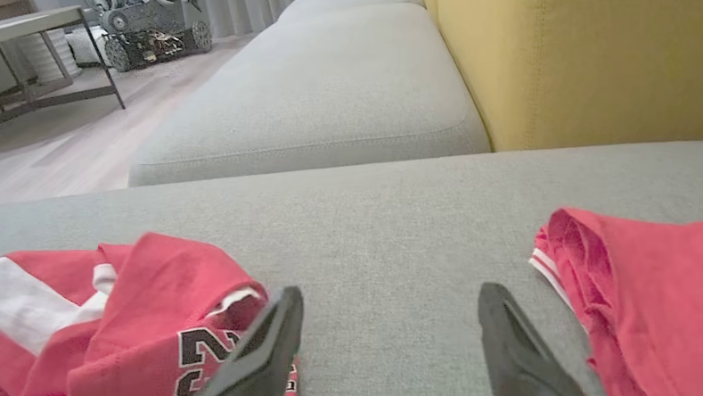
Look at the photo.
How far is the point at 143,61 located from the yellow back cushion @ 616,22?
333.1 cm

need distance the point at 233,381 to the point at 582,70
56.1 cm

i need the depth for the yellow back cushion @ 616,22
49.1 cm

